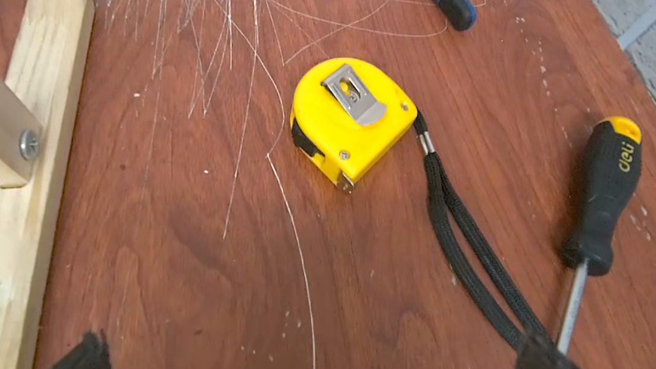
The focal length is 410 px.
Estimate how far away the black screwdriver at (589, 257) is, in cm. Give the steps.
Real size ≈ 12.4 cm
Edge pixels: (569, 344), (622, 117)
Apparent size = √((622 − 569)² + (344 − 117)²) = 233 px
Depth = focal length × real size / apparent size = 410 × 12.4 / 233 = 21.8 cm
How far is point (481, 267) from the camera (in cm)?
19.5
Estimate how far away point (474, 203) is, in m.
0.21
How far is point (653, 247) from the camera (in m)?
0.22
